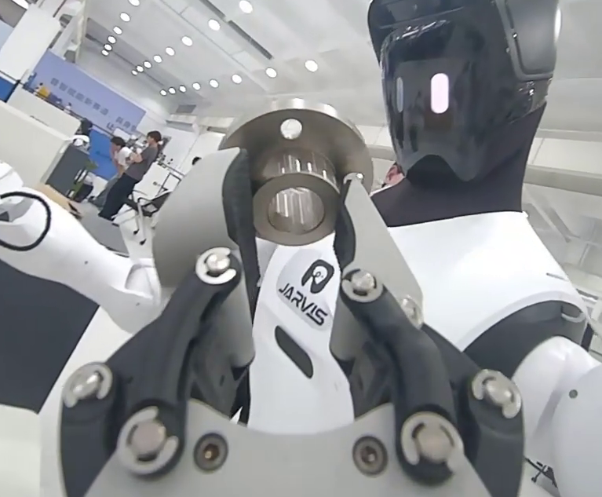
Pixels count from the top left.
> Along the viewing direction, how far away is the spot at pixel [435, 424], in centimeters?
The depth is 6.7 cm.
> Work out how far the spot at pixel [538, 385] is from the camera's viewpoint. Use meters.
Approximately 0.279 m.
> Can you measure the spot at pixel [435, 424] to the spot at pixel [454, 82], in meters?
Straight line: 0.347 m.
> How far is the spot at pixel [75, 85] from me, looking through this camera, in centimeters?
The camera is 627.1 cm from the spot at pixel [75, 85].
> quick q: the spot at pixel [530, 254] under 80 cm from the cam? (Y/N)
Y
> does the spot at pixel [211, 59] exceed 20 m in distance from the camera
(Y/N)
N
